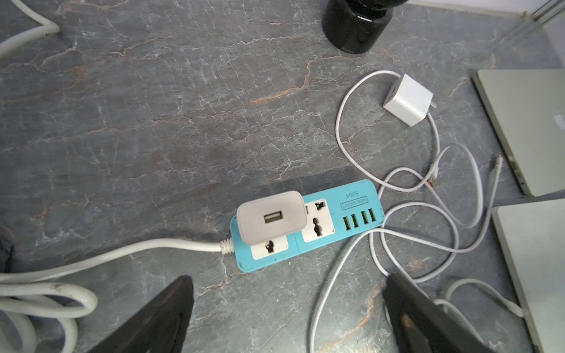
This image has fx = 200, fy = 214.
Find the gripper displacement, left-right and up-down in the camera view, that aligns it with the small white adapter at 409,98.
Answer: The move is 17 cm to the right and 5 cm up.
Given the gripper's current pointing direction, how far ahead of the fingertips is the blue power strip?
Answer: Something like 12 cm.
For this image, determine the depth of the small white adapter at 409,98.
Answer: Somewhere near 27 cm.
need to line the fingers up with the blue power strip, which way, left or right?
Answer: Right, judging by the image.
